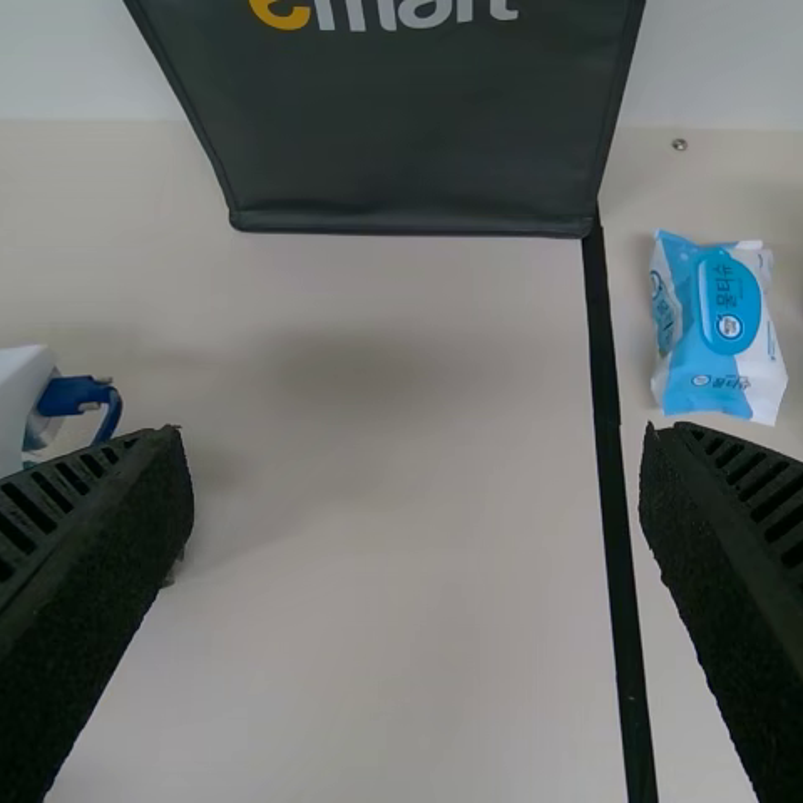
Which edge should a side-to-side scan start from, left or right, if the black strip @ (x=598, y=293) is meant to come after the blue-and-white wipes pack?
right
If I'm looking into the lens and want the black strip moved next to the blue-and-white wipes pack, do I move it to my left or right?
left
